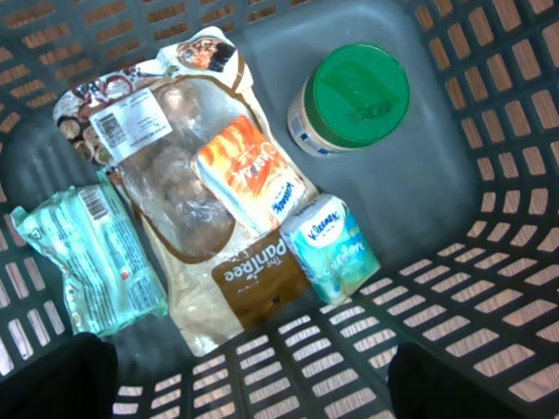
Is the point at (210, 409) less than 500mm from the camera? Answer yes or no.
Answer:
yes
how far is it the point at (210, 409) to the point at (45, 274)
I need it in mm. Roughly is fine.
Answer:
158
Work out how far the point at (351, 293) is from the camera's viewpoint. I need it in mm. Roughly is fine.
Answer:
321
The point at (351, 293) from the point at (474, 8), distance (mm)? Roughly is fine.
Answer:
220
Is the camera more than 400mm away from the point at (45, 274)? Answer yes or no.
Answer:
no
